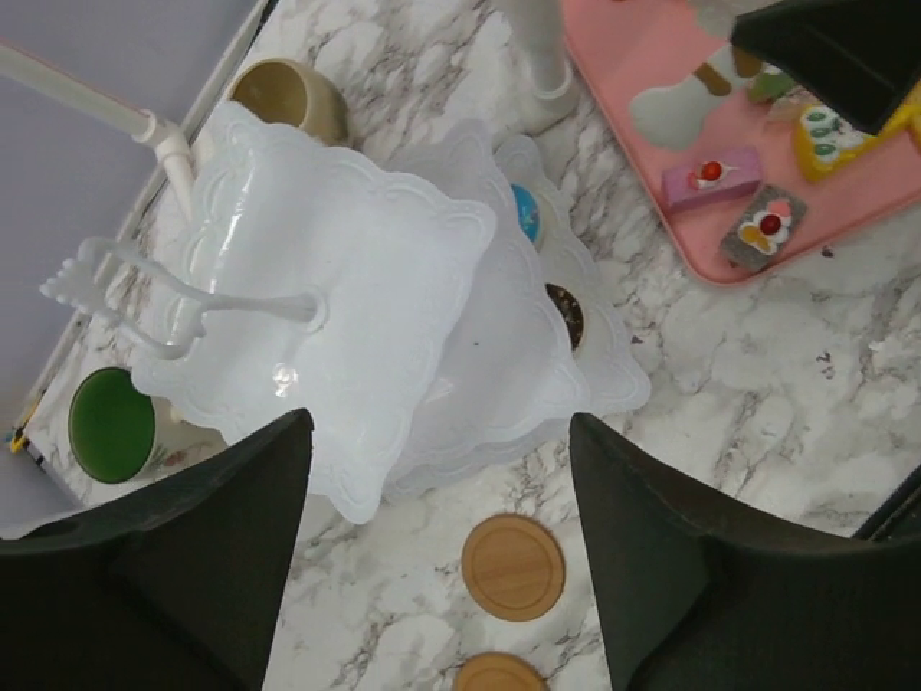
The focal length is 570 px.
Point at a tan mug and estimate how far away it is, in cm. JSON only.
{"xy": [288, 94], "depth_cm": 50.0}
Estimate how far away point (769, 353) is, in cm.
43.0
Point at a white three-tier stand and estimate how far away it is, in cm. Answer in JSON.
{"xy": [331, 274], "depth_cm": 25.9}
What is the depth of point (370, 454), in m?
0.247
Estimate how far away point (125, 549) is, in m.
0.068
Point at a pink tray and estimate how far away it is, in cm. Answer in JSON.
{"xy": [612, 58], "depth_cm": 46.9}
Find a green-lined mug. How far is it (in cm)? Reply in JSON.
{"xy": [112, 425], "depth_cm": 52.2}
